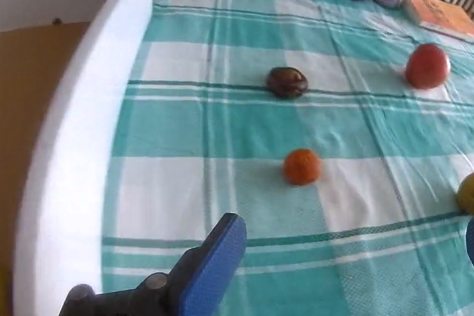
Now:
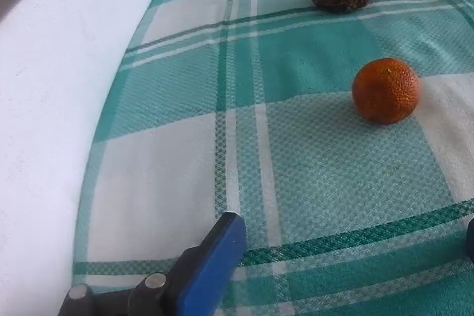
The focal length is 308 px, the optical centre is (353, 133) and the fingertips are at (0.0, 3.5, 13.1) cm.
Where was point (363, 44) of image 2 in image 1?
[294, 128]
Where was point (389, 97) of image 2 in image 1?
[303, 173]
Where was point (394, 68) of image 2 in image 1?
[308, 158]
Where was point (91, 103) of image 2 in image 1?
[108, 122]
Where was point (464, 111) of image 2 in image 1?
[344, 184]
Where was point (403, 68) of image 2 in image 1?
[313, 158]
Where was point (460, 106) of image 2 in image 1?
[342, 180]
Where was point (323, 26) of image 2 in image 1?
[271, 107]
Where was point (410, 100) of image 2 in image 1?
[313, 176]
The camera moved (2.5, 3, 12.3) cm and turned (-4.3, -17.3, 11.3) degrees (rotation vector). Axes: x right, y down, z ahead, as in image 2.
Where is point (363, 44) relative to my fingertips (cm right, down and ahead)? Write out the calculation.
In image 1: (294, 128)
Lens distortion: small
With the camera's turn undone = (294, 128) rotated by (4.3, 17.3, -11.3) degrees = (385, 107)
Shift in y = 107 - 44 = 63 px
Pixels from centre = 107 - 133 = -26 px
Depth = (focal length × move down - pixels from centre × move ahead) / shift = (308 × 3 - (-26) × 12.3) / 63 = (924 - (-319.8)) / 63 = 1243.8 / 63 = 19.7 cm
Right of the camera = (x - centre x) × depth / focal length = (363 - 353) × 19.7 / 308 = 0.6 cm
Down from the camera = (y - centre y) × depth / focal length = (44 - 133) × 19.7 / 308 = -5.7 cm
Offset = (right, down, depth) - fingertips = (0.6, -5.7, 19.7) - (0.0, 3.5, 13.1) = (0.6, -9.2, 6.6) cm
Is that point where the fingertips would close? no
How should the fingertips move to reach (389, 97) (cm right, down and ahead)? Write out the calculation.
In image 1: (303, 173)
Lens distortion: small
With the camera's turn undone = (303, 173) rotated by (4.3, 17.3, -11.3) degrees = (403, 149)
Shift in y = 149 - 97 = 52 px
Pixels from centre = 149 - 133 = 16 px
Depth = (focal length × move down - pixels from centre × move ahead) / shift = (308 × 3 - 16 × 12.3) / 52 = (924 - 196.8) / 52 = 727.2 / 52 = 14.0 cm
Right of the camera = (x - centre x) × depth / focal length = (389 - 353) × 14.0 / 308 = 1.6 cm
Down from the camera = (y - centre y) × depth / focal length = (97 - 133) × 14.0 / 308 = -1.6 cm
Offset = (right, down, depth) - fingertips = (1.6, -1.6, 14.0) - (0.0, 3.5, 13.1) = (1.6, -5.1, 0.9) cm
Is that point where the fingertips would close? no
